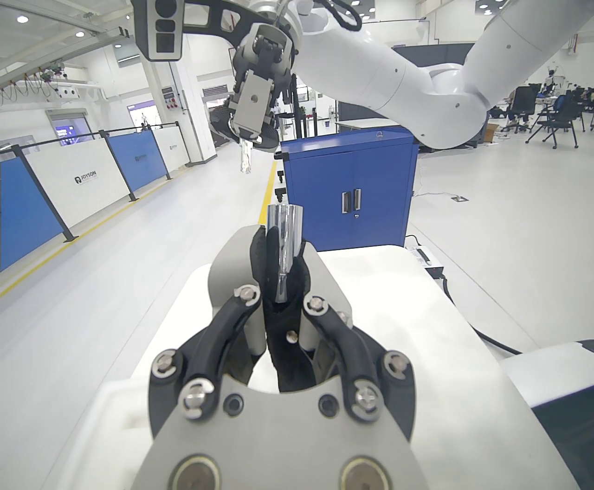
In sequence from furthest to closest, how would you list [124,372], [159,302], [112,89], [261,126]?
[112,89]
[159,302]
[124,372]
[261,126]

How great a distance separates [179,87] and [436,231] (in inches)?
233.03

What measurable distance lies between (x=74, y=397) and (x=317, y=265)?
1485mm

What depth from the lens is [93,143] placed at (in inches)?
119.67

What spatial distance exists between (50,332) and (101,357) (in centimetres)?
60.7

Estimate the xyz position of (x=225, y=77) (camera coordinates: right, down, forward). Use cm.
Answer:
(-164.5, -479.7, 599.6)

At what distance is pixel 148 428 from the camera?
10.95 inches

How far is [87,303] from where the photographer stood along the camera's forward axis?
61.83 inches

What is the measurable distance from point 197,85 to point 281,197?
187.65 inches

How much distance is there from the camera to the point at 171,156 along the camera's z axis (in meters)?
5.003

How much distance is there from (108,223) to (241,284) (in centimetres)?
382.8

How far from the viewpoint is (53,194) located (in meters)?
2.492

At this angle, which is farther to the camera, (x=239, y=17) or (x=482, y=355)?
(x=482, y=355)

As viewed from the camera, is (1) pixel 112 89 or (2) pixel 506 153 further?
(1) pixel 112 89

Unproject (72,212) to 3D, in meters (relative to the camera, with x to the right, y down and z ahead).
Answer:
(-2.750, -0.479, 2.729)

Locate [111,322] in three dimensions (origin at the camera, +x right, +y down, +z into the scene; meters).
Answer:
(-1.095, 0.466, 1.359)

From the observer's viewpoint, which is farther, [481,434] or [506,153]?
[506,153]

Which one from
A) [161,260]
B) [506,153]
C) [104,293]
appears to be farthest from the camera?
[506,153]

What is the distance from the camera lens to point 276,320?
0.110 m

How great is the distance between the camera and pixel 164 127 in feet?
16.451

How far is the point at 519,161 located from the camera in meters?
2.847

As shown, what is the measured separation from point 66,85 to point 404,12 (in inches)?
314.47

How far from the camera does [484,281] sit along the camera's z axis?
4.088ft
